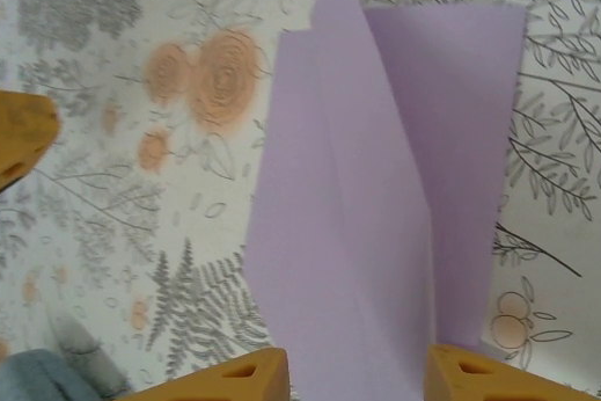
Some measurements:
Lining up with the paper plane near [365, 194] — what's the left/right and up/down move for the gripper, in cm?
Right: 0.3 cm / up: 0.8 cm
How far ahead along the tool axis is the paper plane near [365, 194] from the TCP, in cm?
Around 6.8 cm
